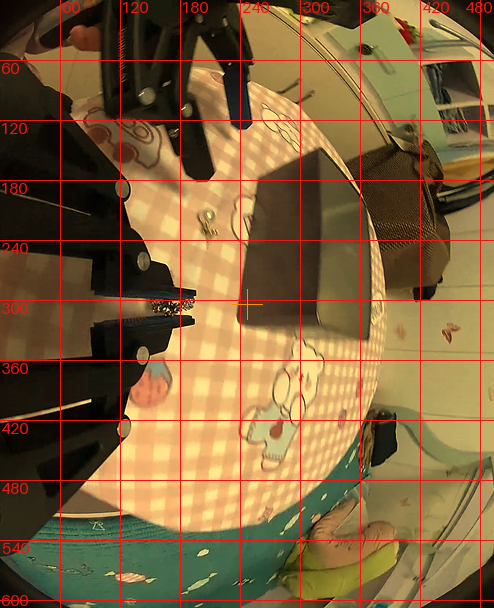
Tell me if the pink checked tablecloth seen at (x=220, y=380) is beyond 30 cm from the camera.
No
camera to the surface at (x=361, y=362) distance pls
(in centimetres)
33.2 cm.
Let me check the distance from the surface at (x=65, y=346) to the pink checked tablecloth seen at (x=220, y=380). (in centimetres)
Roughly 10.5 cm.
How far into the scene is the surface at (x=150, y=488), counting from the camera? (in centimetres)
Looks like 11.1 cm.
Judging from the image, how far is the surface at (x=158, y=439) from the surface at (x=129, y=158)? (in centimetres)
Around 18.2 cm, point to point.
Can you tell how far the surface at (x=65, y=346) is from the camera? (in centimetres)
The depth is 9.4 cm.
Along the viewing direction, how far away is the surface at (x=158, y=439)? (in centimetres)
Somewhere near 12.3 cm.
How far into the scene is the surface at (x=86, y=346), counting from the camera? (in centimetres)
The camera is 10.2 cm from the surface at (x=86, y=346).
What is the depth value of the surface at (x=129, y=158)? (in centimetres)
It's 11.8 cm away.
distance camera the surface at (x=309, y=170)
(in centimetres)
It's about 15.0 cm away.
